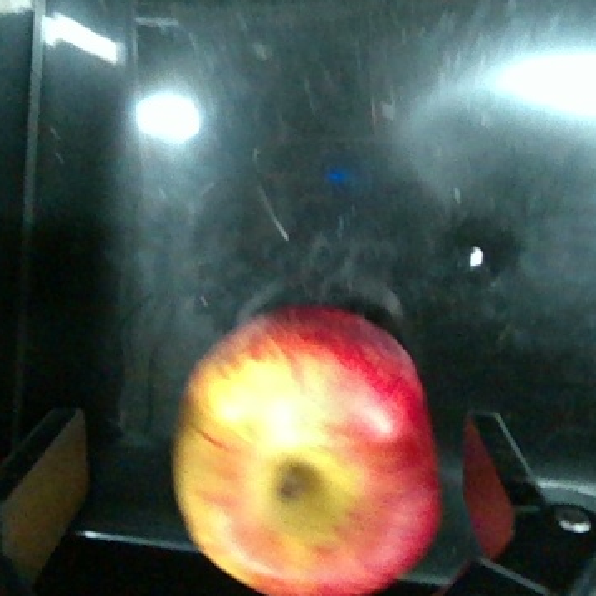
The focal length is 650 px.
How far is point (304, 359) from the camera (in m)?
0.154
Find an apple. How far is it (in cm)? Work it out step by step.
Location: (306, 450)
Edge pixels: (173, 452), (435, 452)
Span in pixels = 435 − 173 = 262 px
Real span ≈ 6.4 cm
Depth = focal length × real span / span in pixels = 650 × 6.4 / 262 = 15.9 cm
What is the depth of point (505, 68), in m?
0.201
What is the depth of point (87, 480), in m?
0.153
